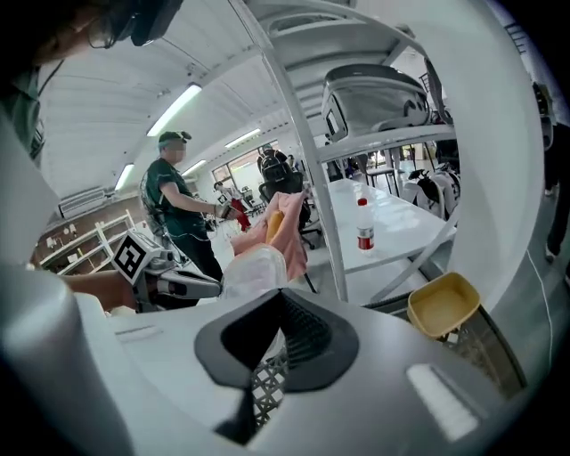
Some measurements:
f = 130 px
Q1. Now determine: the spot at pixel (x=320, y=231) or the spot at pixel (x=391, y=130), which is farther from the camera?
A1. The spot at pixel (x=320, y=231)

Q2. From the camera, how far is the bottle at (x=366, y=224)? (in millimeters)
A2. 414 mm

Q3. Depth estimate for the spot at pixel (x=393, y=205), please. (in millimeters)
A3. 706 mm

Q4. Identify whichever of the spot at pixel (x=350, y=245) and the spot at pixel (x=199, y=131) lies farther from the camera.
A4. The spot at pixel (x=199, y=131)

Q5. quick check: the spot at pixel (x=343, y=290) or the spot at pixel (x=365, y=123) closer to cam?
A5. The spot at pixel (x=365, y=123)

